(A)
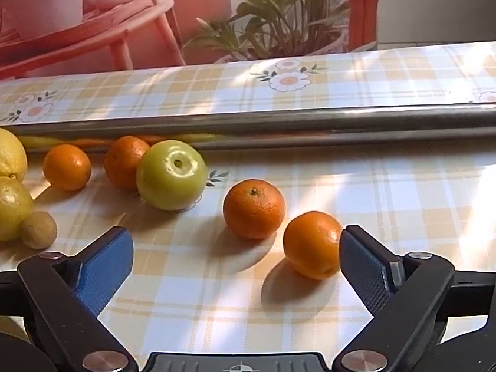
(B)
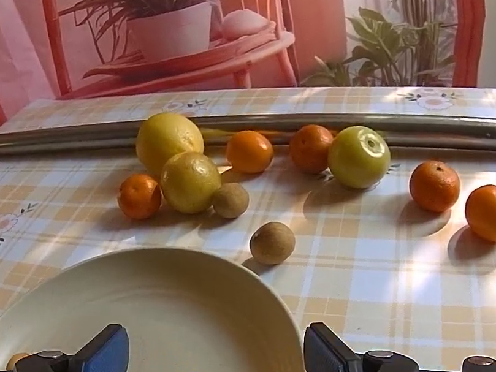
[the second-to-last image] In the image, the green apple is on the left.
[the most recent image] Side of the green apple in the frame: right.
